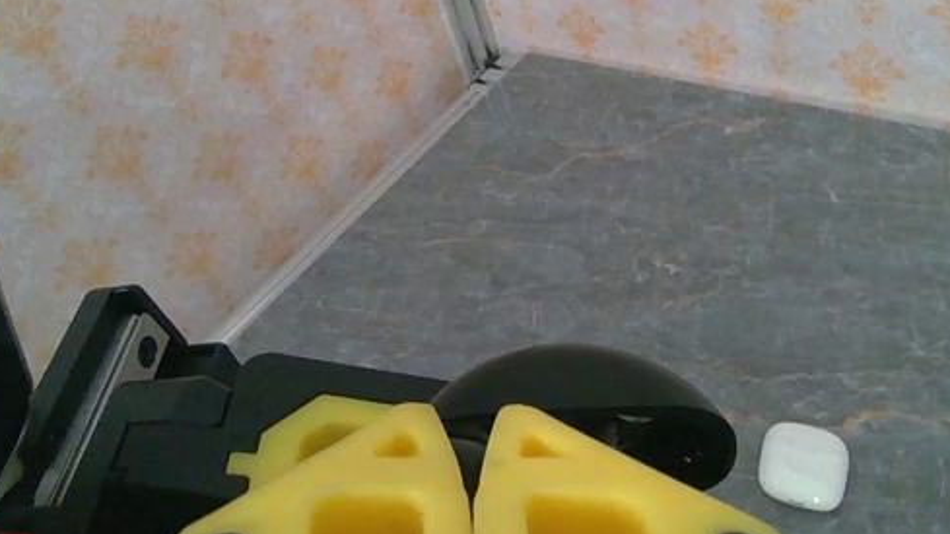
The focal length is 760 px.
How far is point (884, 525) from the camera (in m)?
0.403
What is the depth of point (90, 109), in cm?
60.2
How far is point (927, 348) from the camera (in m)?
0.470
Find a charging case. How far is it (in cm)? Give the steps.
Pixel: (805, 467)
Edge pixels: (796, 506), (812, 426)
Size in pixels = sqrt((812 - 796)^2 + (506 - 426)^2) = 82 px
Actual size ≈ 4.5 cm
Distance from the camera = focal length * actual size / size in pixels = 760 * 4.5 / 82 = 41.7 cm
